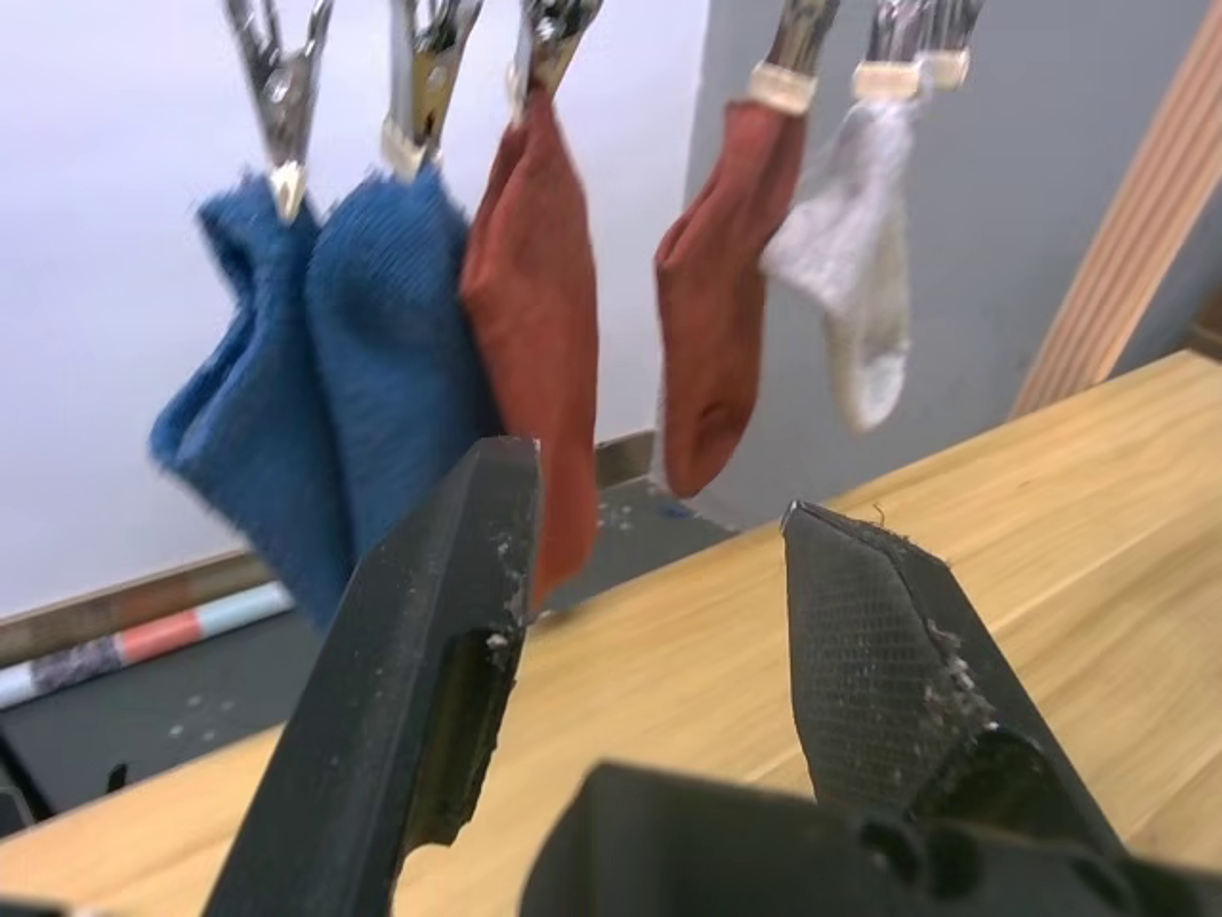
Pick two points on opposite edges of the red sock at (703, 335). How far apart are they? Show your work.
Physical size ≈ 15.8 cm
Opposite edges: (674, 491), (749, 102)
Size in pixels = √((749 − 674)² + (491 − 102)²) = 396 px
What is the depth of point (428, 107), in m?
0.19
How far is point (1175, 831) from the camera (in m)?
0.22
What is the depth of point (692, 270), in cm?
25.7
